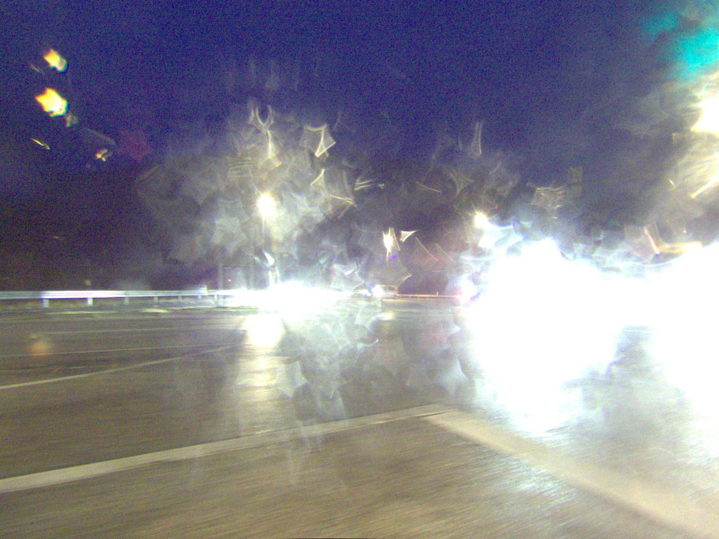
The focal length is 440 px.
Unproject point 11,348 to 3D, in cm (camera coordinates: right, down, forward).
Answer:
(-614, 134, 747)

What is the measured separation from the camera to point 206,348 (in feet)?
26.7

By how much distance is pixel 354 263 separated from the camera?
2451cm

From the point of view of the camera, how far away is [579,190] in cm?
2057

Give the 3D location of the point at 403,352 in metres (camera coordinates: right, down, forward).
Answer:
(0.83, 1.51, 8.45)

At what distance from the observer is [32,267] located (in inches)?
875

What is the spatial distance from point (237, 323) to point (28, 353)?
5.56 metres

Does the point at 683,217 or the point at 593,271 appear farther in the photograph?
the point at 593,271

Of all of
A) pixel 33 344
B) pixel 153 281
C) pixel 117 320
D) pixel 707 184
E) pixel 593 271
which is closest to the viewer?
pixel 33 344

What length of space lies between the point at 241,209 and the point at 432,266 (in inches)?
766

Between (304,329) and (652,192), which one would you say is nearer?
(304,329)

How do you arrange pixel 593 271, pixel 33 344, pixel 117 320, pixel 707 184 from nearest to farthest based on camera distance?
pixel 33 344 < pixel 117 320 < pixel 707 184 < pixel 593 271

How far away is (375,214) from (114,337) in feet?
56.4

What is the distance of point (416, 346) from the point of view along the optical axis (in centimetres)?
925

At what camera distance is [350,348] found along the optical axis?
28.3 feet

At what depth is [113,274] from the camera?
26806mm

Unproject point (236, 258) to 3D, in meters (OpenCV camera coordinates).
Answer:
(-5.25, -0.46, 18.53)

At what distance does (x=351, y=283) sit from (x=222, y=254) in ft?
27.2

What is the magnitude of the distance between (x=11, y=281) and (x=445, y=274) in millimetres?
27401

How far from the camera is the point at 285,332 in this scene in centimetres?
1064

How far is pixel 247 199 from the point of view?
732 inches

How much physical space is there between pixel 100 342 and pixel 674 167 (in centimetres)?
1857
